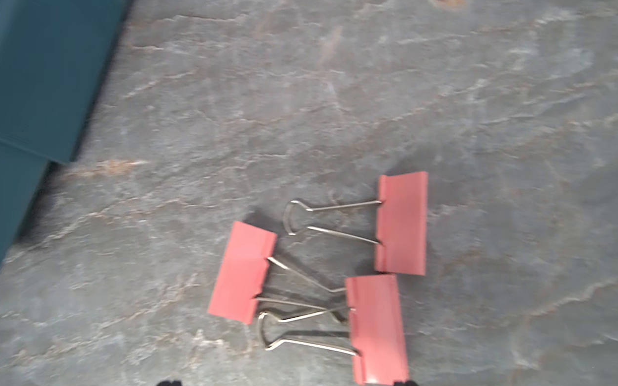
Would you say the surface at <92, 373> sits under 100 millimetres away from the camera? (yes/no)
No
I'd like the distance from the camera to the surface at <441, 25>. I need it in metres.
0.218 metres
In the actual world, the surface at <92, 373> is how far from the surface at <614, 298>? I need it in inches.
11.7 inches
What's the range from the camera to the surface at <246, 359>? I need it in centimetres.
18.7 centimetres
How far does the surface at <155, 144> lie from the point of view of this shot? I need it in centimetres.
22.2 centimetres
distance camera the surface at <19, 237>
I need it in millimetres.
218 millimetres
